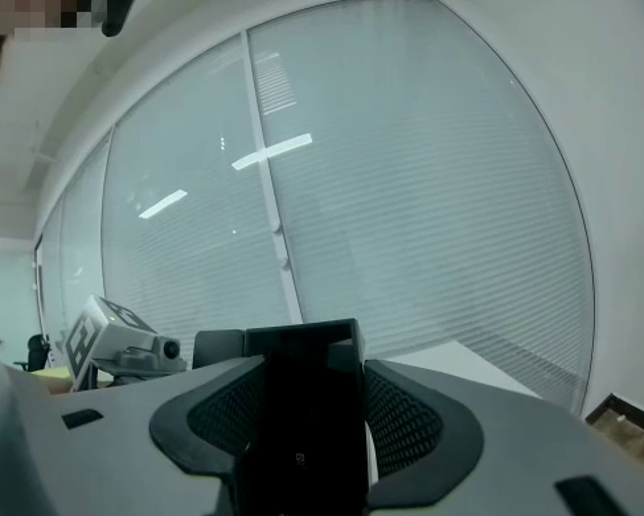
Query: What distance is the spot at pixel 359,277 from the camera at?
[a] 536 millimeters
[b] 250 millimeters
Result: a
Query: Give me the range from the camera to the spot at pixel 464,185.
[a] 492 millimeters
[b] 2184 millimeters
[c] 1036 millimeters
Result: a
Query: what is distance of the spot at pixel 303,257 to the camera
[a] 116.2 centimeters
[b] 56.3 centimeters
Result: b
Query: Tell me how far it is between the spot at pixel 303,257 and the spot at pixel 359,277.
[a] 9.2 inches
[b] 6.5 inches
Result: b
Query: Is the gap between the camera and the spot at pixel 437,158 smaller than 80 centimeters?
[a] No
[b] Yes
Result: b
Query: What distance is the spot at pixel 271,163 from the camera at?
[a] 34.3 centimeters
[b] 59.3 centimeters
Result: b
